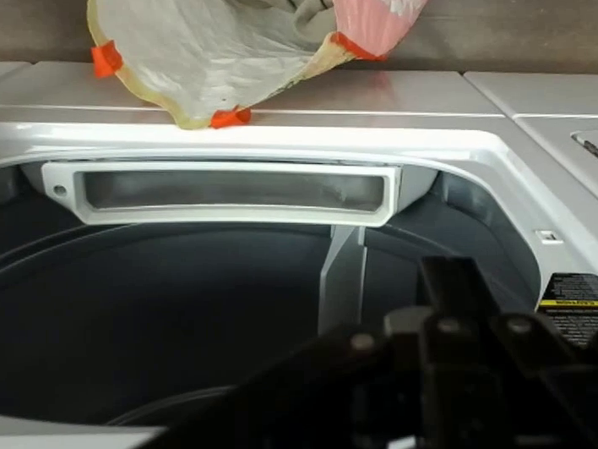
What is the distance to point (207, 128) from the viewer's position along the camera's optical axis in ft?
2.42

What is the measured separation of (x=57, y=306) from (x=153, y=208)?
0.603ft

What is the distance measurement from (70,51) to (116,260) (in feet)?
1.38

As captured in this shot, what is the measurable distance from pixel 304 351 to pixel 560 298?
1.210 feet

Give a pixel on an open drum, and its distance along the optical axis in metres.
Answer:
(151, 305), 0.866 metres

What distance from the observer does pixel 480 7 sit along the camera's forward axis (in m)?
1.03

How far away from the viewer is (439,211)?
75.5cm

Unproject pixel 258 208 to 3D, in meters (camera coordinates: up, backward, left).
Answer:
(0.020, -0.783, 0.051)

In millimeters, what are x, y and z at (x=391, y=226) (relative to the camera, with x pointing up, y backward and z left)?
(-2, -817, -123)

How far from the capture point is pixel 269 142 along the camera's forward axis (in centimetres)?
74.1

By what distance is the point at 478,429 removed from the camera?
3.45 inches

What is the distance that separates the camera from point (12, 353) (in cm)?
77.3

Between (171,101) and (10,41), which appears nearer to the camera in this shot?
(171,101)

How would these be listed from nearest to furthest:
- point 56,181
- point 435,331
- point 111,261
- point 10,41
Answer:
point 435,331, point 56,181, point 111,261, point 10,41

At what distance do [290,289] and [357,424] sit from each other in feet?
2.50

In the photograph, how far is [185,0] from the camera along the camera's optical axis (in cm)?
84.7

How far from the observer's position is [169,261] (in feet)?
2.77
